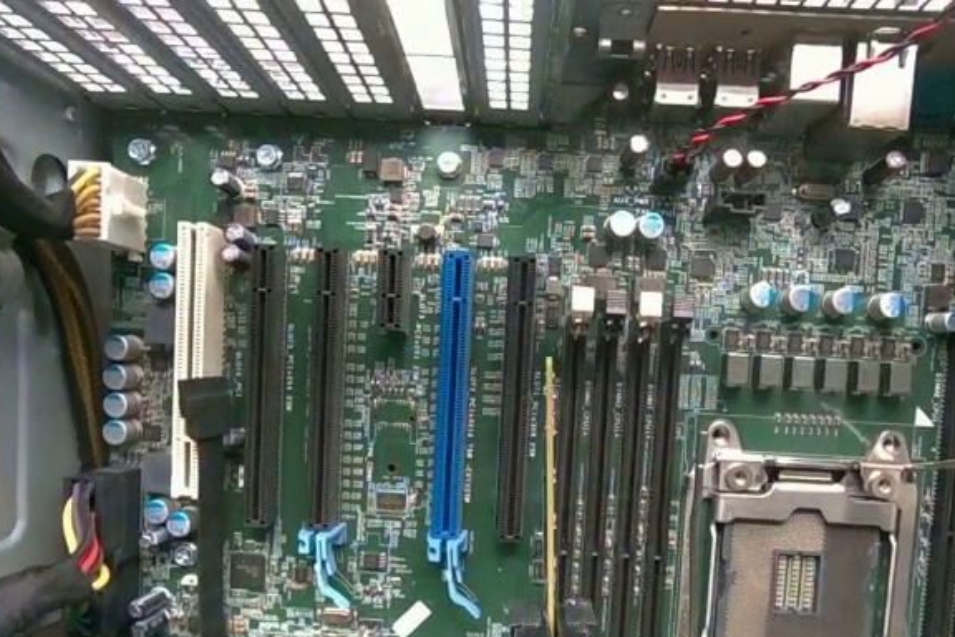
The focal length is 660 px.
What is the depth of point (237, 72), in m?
0.18
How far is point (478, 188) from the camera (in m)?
0.21
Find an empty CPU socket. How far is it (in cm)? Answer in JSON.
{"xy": [793, 579], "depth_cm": 21.4}
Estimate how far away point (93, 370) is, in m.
0.21
